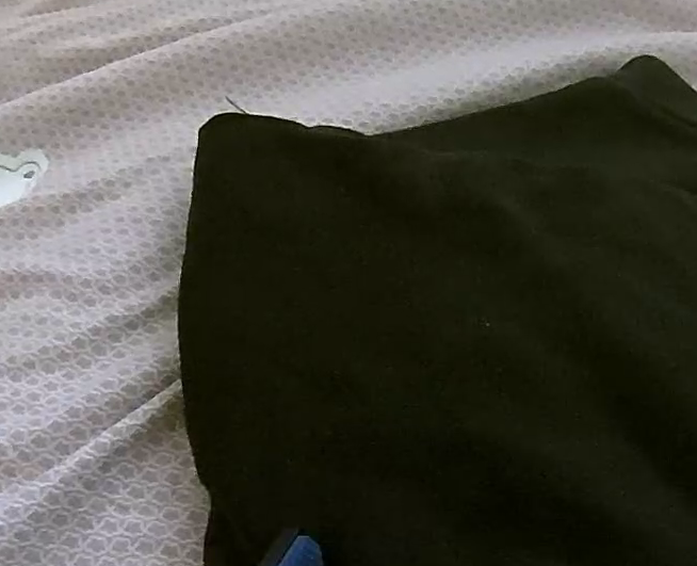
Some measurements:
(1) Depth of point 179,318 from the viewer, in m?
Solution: ~0.152 m.
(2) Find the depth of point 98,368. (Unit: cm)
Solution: ~15.8 cm.
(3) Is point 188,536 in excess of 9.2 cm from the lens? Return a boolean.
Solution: True
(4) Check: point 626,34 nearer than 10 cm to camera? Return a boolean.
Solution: False
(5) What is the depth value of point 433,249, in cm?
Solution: ~15.2 cm.
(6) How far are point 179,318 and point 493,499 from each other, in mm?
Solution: ~84 mm.
